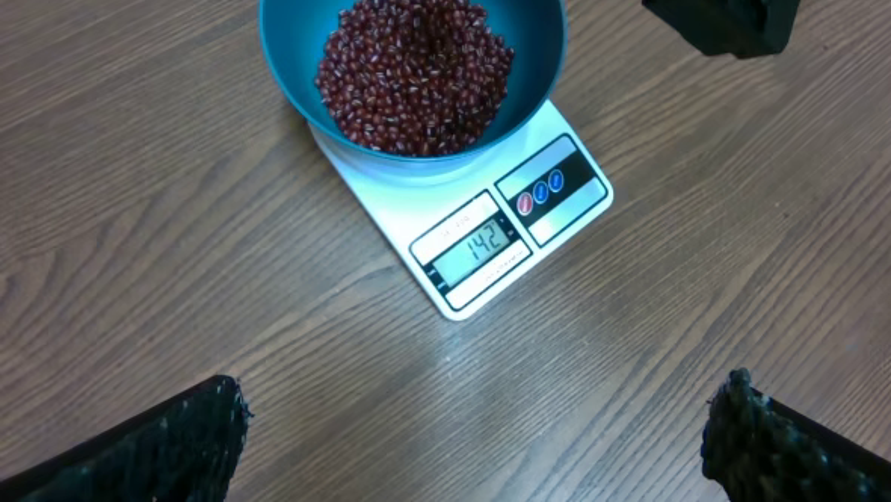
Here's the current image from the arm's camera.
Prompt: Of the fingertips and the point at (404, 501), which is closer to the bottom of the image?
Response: the point at (404, 501)

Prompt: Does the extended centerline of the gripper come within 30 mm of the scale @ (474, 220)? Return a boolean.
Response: false

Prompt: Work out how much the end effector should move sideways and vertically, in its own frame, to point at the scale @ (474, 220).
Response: left by 7 mm, down by 67 mm

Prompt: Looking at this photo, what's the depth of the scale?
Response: 333 mm

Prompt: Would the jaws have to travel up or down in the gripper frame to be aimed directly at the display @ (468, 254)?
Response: down

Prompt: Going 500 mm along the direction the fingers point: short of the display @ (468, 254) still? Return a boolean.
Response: false

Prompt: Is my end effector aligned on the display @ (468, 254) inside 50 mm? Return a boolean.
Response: false

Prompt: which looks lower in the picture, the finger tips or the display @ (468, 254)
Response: the finger tips

